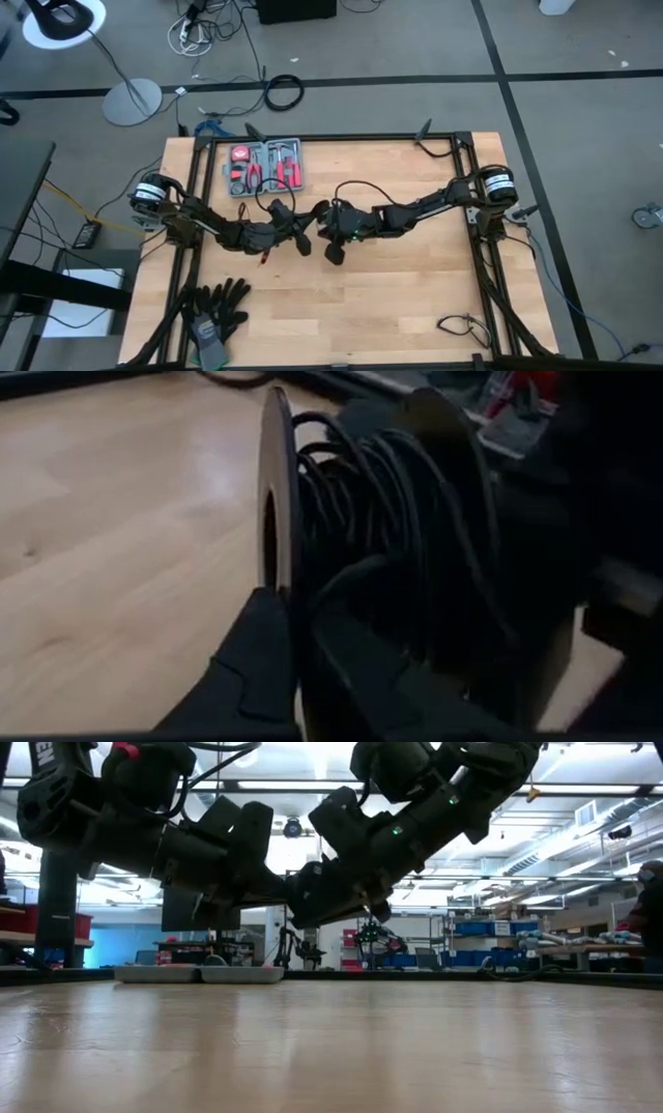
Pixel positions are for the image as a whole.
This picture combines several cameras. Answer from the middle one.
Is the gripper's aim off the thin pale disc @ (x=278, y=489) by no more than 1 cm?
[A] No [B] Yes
A
